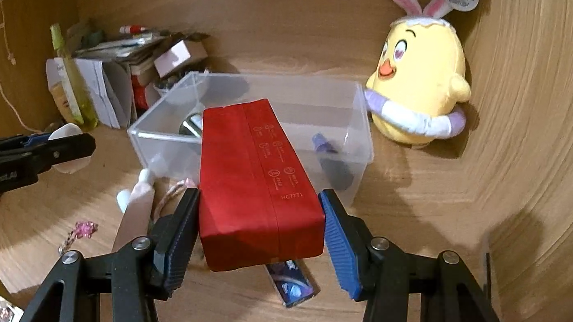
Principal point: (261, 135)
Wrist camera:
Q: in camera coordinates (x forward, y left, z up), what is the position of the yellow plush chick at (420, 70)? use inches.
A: (9.6, -7.4, 2.8)
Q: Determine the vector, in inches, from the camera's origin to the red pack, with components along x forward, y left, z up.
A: (4.0, -0.1, -1.3)
